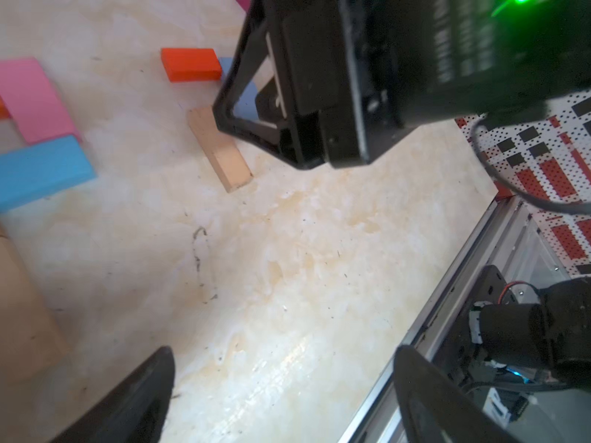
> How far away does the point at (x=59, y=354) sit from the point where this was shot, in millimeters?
About 135 millimeters.
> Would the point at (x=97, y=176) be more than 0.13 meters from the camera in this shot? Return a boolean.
True
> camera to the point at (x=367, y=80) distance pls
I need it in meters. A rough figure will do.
About 0.08 meters.
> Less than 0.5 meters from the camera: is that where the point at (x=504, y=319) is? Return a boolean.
True
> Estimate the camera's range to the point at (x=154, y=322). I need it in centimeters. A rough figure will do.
About 17 centimeters.
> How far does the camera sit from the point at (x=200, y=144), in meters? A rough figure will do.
About 0.22 meters.
